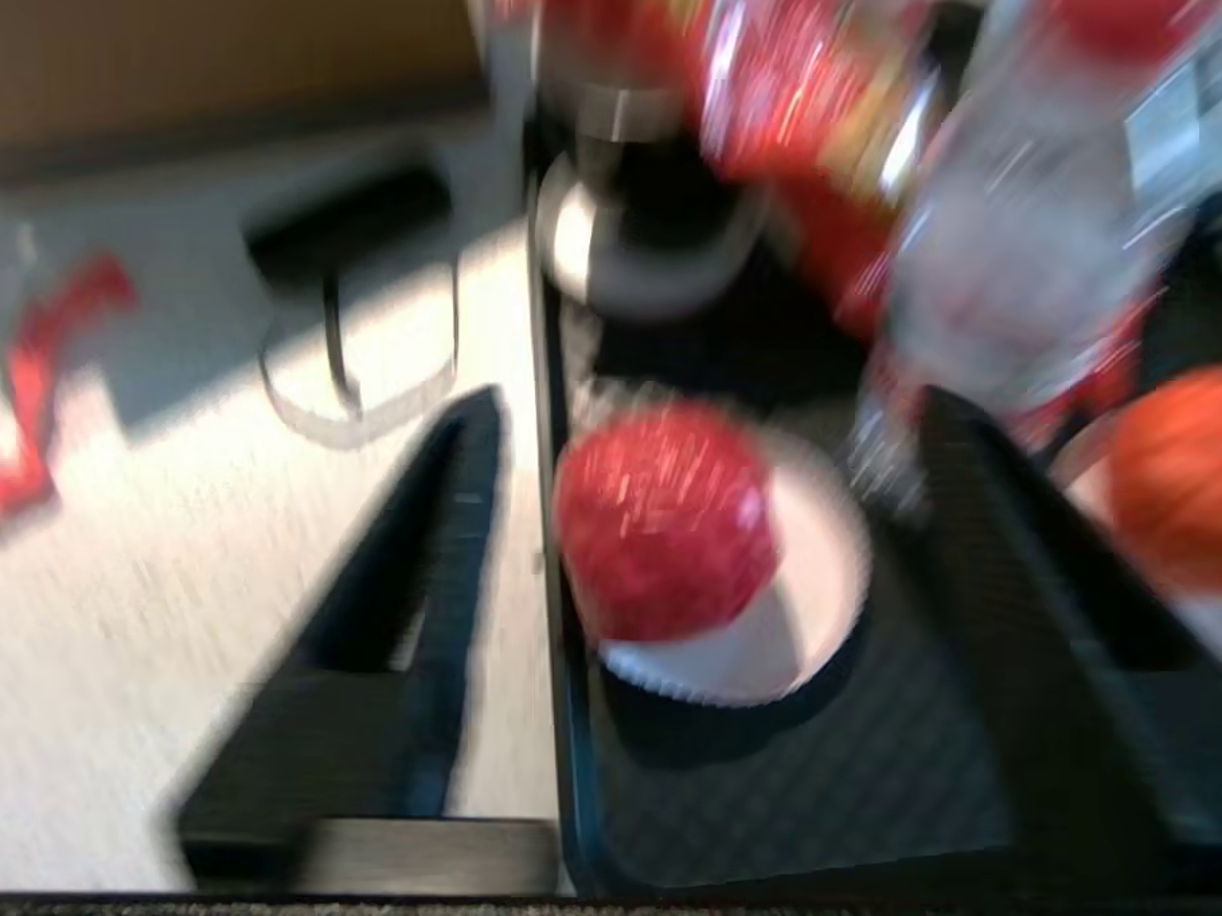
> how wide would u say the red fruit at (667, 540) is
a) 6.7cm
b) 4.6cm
a
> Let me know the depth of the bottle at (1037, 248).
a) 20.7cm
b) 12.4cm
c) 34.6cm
a
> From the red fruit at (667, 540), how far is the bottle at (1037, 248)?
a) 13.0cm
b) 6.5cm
a
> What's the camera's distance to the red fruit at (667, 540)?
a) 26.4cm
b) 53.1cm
a
